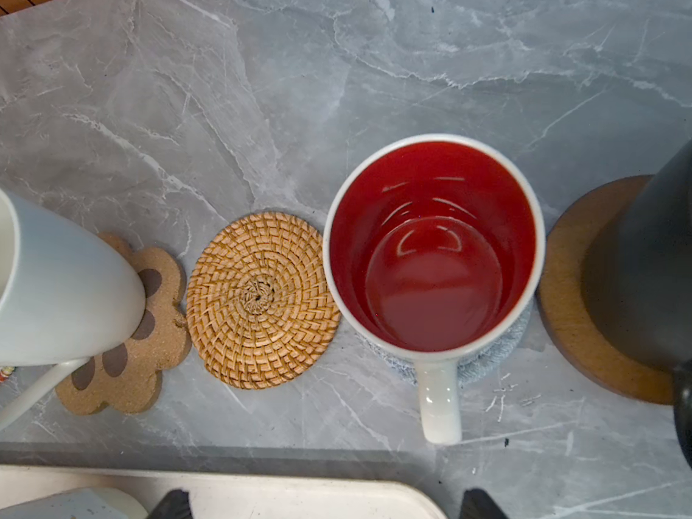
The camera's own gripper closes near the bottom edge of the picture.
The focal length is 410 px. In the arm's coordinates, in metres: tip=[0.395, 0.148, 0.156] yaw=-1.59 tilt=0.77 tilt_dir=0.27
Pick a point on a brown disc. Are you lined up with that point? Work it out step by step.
Brown disc: at (263, 312)
Going straight down, the gripper lands at: (397, 441)
Offset right in the picture ~ -0.079 m
Offset up in the picture ~ 0.071 m
Picture right, in the arm's axes = (cos(yaw), sin(yaw)) = (cos(-1.59), sin(-1.59)) = (-0.019, -1.000)
Picture up, in the arm's axes = (-sin(yaw), cos(yaw)) = (1.000, -0.019)
Move = offset right * picture right + offset up * picture up = -0.079 * (-0.019, -1.000) + 0.071 * (1.000, -0.019) = (0.073, 0.078) m
Target = tip + move = (0.395, 0.148) + (0.073, 0.078) = (0.468, 0.226) m
Distance to move = sqrt(0.073**2 + 0.078**2) = 0.107 m
Lined up (within 0.02 m)? 0.107 >= 0.02, so no
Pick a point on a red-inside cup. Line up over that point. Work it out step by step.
Red-inside cup: at (433, 251)
Going straight down, the gripper lands at: (397, 441)
Offset right in the picture ~ 0.027 m
Offset up in the picture ~ 0.097 m
Picture right, in the arm's axes = (cos(yaw), sin(yaw)) = (cos(-1.59), sin(-1.59)) = (-0.019, -1.000)
Picture up, in the arm's axes = (-sin(yaw), cos(yaw)) = (1.000, -0.019)
Move = offset right * picture right + offset up * picture up = 0.027 * (-0.019, -1.000) + 0.097 * (1.000, -0.019) = (0.096, -0.029) m
Target = tip + move = (0.395, 0.148) + (0.096, -0.029) = (0.491, 0.119) m
Distance to move = sqrt(0.096**2 + (-0.029)**2) = 0.100 m
Already lined up (within 0.02 m)? 0.100 >= 0.02, so no
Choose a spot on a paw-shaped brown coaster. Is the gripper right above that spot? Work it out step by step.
Paw-shaped brown coaster: at (117, 381)
Going straight down, the gripper lands at: (397, 441)
Offset right in the picture ~ -0.182 m
Offset up in the picture ~ 0.034 m
Picture right, in the arm's axes = (cos(yaw), sin(yaw)) = (cos(-1.59), sin(-1.59)) = (-0.019, -1.000)
Picture up, in the arm's axes = (-sin(yaw), cos(yaw)) = (1.000, -0.019)
Move = offset right * picture right + offset up * picture up = -0.182 * (-0.019, -1.000) + 0.034 * (1.000, -0.019) = (0.037, 0.181) m
Target = tip + move = (0.395, 0.148) + (0.037, 0.181) = (0.432, 0.329) m
Distance to move = sqrt(0.037**2 + 0.181**2) = 0.185 m
Lined up (within 0.02 m)? 0.185 >= 0.02, so no
